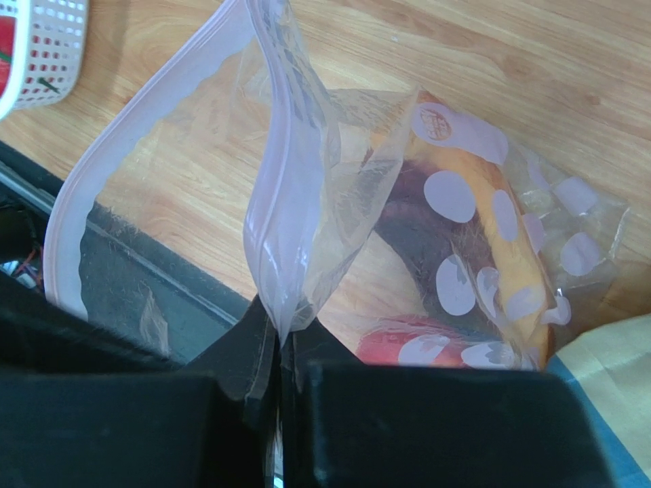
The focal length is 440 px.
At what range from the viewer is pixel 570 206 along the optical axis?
308mm

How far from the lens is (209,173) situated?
393 millimetres

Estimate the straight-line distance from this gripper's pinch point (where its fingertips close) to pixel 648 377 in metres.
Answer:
0.21

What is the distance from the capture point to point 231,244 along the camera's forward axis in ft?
1.32

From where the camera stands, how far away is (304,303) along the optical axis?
109 millimetres

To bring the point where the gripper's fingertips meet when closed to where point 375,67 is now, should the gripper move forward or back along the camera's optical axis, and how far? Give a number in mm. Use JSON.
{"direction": "forward", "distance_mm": 178}

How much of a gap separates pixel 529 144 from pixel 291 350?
0.903ft

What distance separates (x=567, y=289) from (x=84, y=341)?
0.32 meters

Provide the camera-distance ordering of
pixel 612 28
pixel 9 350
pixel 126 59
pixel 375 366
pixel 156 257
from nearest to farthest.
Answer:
1. pixel 375 366
2. pixel 9 350
3. pixel 612 28
4. pixel 126 59
5. pixel 156 257

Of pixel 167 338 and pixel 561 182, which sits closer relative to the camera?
pixel 561 182

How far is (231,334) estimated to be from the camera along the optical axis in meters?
0.10

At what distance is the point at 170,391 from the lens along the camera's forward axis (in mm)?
32

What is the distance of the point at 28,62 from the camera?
33.2 centimetres

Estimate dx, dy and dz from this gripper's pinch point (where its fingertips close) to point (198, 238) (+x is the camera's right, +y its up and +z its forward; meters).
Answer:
(-0.107, 0.022, 0.265)

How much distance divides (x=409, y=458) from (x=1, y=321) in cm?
7.8

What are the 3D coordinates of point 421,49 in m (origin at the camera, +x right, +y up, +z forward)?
(0.066, 0.137, 0.314)

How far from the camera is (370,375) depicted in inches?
1.37

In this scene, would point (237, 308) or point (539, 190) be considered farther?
point (237, 308)

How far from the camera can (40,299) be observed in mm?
82

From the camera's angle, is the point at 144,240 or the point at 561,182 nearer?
the point at 561,182

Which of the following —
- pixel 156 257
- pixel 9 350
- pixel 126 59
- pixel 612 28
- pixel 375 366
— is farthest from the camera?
pixel 156 257

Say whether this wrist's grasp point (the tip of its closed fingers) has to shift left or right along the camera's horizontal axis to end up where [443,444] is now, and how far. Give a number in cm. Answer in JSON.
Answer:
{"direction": "right", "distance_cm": 2.5}

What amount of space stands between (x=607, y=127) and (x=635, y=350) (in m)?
0.14

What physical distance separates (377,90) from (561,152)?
0.430ft

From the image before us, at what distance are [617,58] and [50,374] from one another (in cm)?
33.5

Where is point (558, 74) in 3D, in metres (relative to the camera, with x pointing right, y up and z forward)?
(0.147, 0.108, 0.293)

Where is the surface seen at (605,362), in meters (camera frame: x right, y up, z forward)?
(0.153, -0.066, 0.257)
